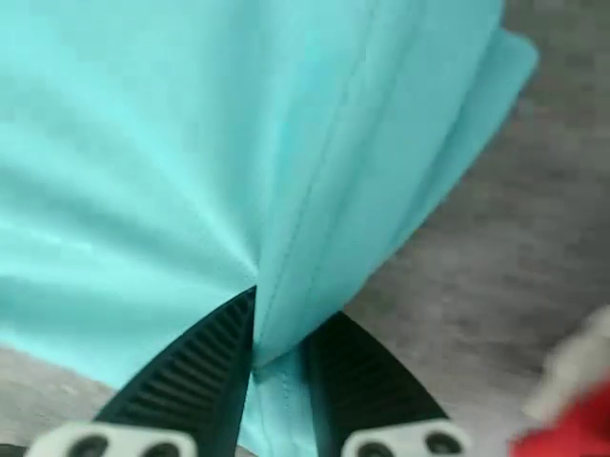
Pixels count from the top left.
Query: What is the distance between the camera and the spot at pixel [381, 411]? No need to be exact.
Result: 84 mm
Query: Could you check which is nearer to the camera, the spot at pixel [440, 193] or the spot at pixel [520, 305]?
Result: The spot at pixel [440, 193]
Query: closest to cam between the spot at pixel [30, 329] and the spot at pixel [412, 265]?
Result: The spot at pixel [412, 265]
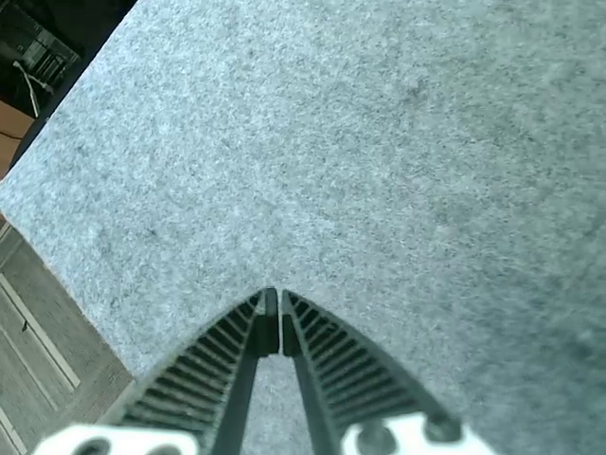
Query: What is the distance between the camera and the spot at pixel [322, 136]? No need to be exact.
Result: 276 mm
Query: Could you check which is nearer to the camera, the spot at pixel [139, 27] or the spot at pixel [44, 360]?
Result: The spot at pixel [139, 27]
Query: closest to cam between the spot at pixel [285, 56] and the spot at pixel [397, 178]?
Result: The spot at pixel [397, 178]
